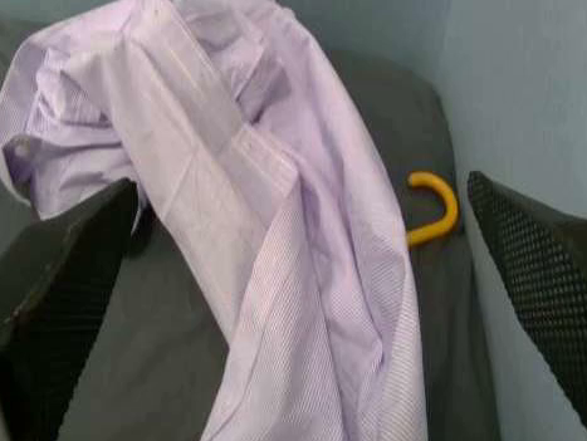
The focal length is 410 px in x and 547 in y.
Subtracting the depth of the spot at column 24, row 298 from that of the spot at column 50, row 73 gives 0.362m.
The Euclidean distance from the spot at column 235, row 212 to the spot at column 128, row 111 measures 0.126m.
The camera is separated from the spot at column 128, row 211 by 0.111m.
